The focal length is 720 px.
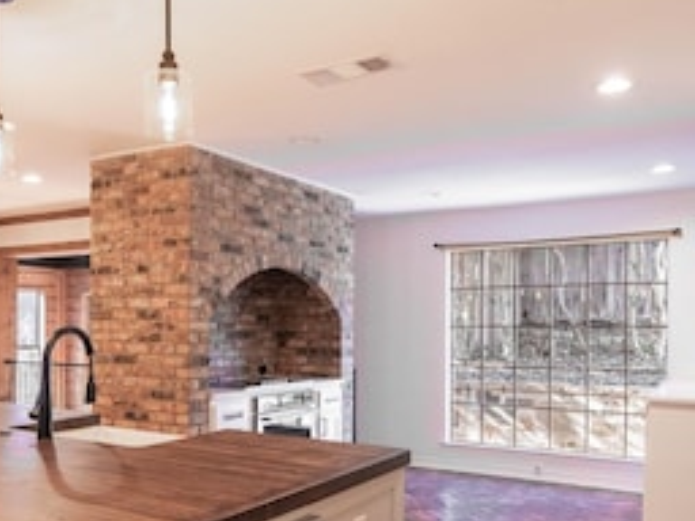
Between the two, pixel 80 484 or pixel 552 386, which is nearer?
pixel 80 484

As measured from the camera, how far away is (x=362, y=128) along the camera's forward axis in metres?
4.28

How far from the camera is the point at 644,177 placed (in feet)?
19.0

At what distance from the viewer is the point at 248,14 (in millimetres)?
2714

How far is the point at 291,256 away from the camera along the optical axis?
17.8ft

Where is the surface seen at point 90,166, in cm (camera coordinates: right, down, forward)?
(-178, -63, 488)

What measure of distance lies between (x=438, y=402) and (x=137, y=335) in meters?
3.55

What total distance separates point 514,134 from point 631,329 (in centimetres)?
278

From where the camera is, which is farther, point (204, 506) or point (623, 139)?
point (623, 139)

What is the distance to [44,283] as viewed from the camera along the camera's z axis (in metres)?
8.93

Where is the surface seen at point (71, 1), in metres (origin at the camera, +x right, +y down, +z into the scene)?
(-0.97, -0.89, 2.52)

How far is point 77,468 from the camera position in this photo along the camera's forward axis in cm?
194

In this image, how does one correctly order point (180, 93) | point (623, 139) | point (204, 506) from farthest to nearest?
point (623, 139)
point (180, 93)
point (204, 506)

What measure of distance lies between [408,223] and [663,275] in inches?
90.6

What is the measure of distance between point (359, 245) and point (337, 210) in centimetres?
150

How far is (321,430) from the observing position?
583 centimetres

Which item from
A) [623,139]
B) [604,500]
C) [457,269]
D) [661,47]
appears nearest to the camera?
[661,47]

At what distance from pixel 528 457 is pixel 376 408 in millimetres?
1564

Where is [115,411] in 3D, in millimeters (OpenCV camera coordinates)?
(-1538, 999, 4526)

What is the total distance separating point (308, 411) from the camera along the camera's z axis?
5.64 metres

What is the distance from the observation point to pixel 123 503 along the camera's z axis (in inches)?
62.3

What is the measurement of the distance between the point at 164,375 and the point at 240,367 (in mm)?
1829

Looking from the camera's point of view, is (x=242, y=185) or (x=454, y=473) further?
(x=454, y=473)
